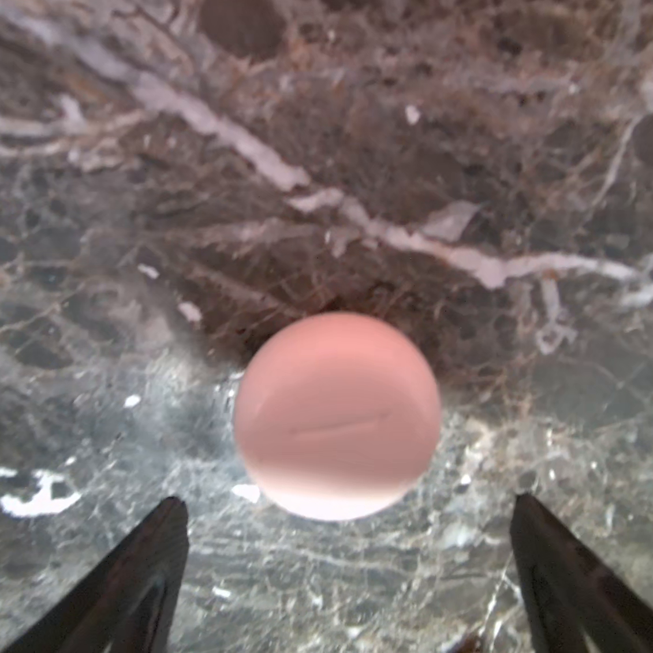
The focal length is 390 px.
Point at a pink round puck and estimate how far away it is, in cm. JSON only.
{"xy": [338, 399], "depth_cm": 8.4}
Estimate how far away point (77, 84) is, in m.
0.078
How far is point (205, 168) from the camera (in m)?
0.085
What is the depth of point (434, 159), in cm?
8.8
